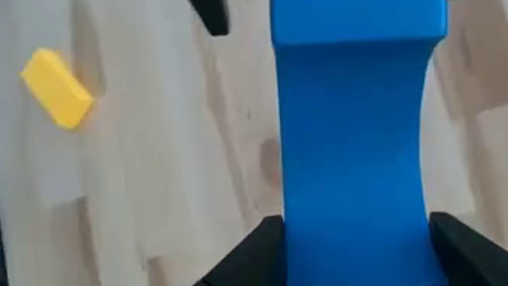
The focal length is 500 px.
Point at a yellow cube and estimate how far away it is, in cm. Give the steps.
Pixel: (64, 98)
Edges: (40, 102), (72, 75)
Size in pixels = √((72 - 40)² + (102 - 75)²) = 42 px
True size ≈ 3.3 cm
Depth = focal length · true size / size in pixels = 500 · 3.3 / 42 = 39.3 cm
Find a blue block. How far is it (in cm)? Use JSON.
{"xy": [355, 35], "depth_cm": 8.7}
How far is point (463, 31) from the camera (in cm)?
27.2
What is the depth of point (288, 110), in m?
0.10
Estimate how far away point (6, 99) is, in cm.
40.4
